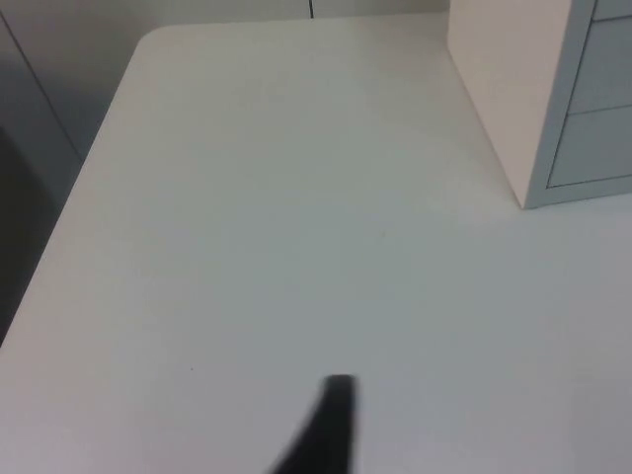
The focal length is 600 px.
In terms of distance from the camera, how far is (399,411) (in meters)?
0.410

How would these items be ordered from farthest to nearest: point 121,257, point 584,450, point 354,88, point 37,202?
point 37,202 > point 354,88 > point 121,257 > point 584,450

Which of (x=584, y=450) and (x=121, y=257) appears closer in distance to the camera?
(x=584, y=450)

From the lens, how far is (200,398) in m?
0.430

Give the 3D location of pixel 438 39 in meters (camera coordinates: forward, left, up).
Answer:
(0.702, -0.137, 0.239)

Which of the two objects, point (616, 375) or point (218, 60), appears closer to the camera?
point (616, 375)

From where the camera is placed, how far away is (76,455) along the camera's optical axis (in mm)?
410

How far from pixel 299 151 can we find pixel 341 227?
0.111 meters

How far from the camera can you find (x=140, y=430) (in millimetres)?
418

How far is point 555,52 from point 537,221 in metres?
0.150

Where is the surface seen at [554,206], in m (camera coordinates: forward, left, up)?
(0.519, -0.200, 0.035)

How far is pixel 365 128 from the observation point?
609mm

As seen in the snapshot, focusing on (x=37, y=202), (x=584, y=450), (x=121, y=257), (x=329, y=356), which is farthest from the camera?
(x=37, y=202)

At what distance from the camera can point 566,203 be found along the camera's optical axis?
52.0cm

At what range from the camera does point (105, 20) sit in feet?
2.500

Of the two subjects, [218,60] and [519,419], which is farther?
[218,60]

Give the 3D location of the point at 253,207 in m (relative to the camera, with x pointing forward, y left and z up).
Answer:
(0.549, 0.060, 0.037)

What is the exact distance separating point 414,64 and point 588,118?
263 millimetres

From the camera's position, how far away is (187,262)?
1.686ft

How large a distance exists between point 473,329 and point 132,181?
34.8cm

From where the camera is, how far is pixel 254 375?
1.436 ft

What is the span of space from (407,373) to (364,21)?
1.578 feet

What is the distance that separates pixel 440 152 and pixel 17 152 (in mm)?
677
